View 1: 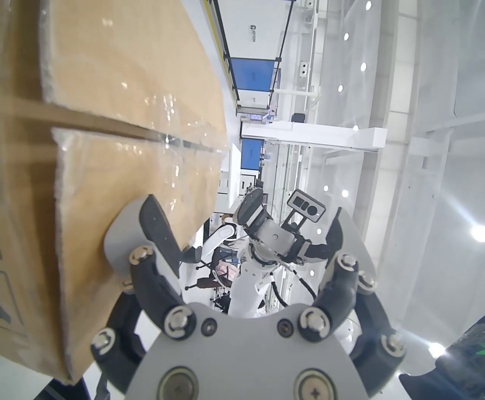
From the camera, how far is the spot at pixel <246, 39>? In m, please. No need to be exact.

3.0 m or so.

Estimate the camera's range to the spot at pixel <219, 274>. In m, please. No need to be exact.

It's 3.0 m away.

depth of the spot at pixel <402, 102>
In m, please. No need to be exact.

Roughly 6.1 m from the viewpoint.

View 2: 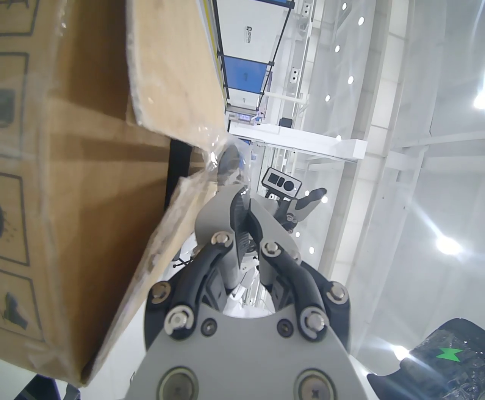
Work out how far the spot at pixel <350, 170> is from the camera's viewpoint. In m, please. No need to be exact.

Approximately 7.8 m.

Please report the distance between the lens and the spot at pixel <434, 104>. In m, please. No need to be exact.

I'd estimate 5.2 m.

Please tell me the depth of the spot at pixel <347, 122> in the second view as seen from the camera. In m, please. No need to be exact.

Around 7.3 m.

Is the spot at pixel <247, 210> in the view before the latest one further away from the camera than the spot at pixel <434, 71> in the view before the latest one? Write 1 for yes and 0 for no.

0

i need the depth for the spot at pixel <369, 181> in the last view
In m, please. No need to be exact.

About 7.2 m.

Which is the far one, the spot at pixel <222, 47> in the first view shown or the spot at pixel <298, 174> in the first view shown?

It would be the spot at pixel <298, 174> in the first view shown.

